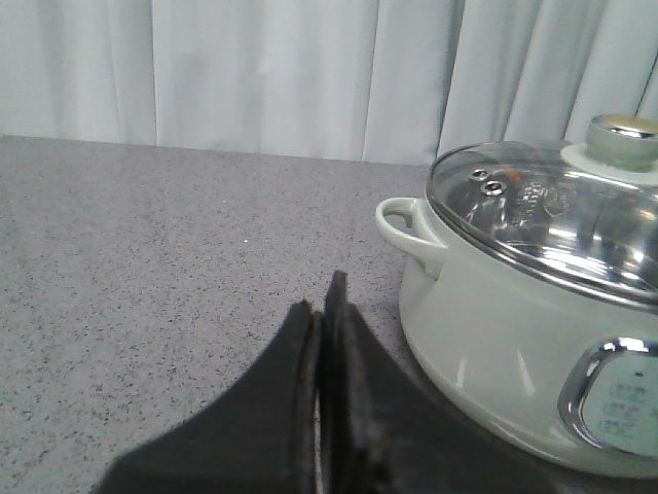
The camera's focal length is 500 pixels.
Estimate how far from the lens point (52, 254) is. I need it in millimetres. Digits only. 502
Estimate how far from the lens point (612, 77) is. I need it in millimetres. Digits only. 730
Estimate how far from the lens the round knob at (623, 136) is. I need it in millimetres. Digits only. 311
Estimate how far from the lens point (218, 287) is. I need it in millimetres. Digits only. 471
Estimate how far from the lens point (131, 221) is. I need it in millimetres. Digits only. 575
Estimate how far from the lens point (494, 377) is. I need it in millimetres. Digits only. 303
